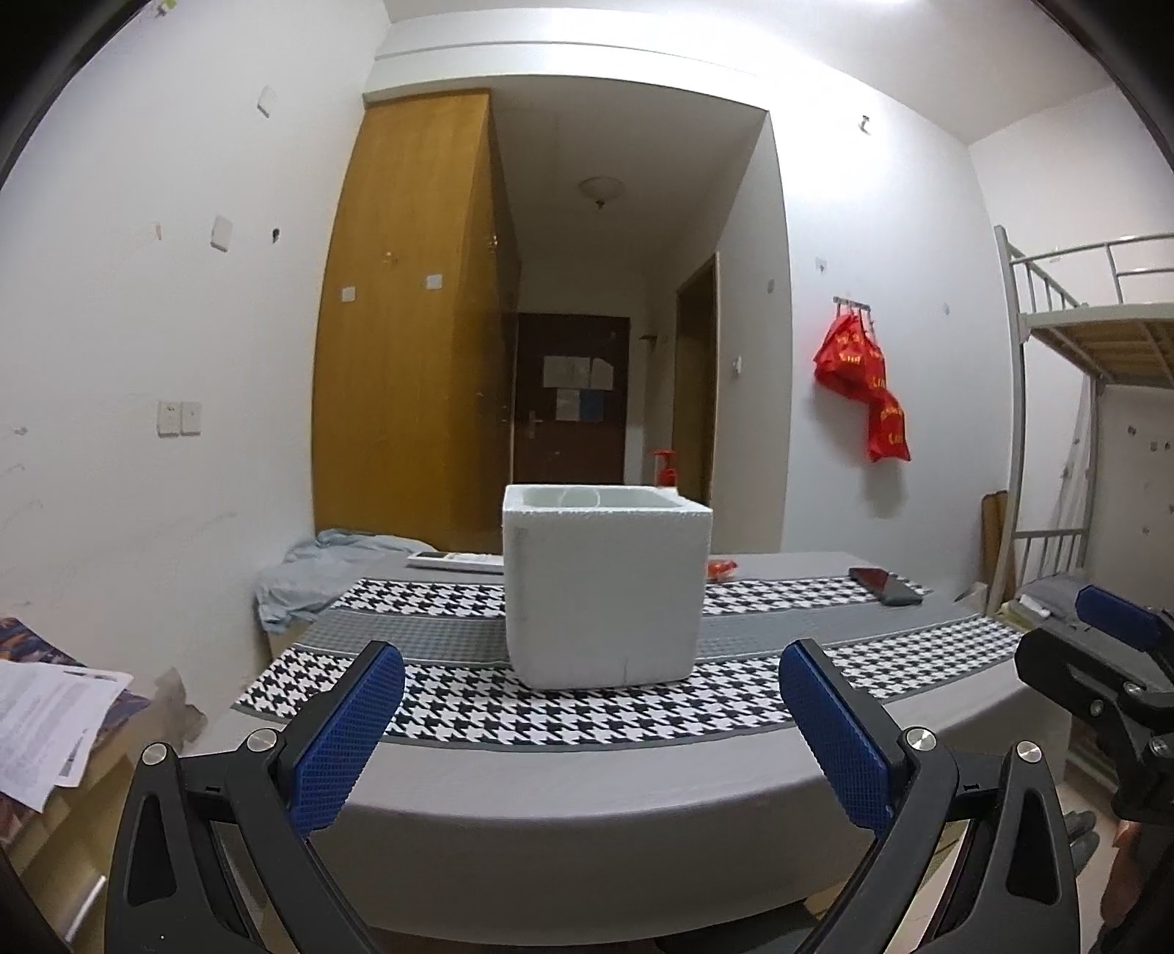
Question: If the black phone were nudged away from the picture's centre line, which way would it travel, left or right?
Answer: right

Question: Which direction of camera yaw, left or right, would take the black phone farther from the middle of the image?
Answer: left

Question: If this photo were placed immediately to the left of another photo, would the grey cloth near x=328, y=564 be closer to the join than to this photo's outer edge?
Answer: no

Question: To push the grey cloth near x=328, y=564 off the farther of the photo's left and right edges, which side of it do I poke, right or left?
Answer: left

